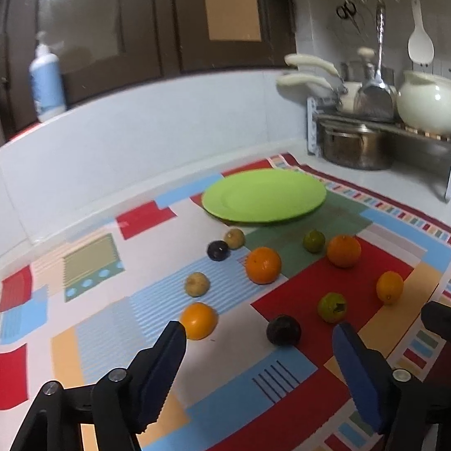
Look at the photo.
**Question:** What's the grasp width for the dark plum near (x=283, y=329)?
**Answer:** 31 millimeters

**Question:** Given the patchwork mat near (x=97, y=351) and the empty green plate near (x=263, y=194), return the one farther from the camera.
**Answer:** The empty green plate

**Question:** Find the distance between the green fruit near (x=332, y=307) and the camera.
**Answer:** 223 millimeters

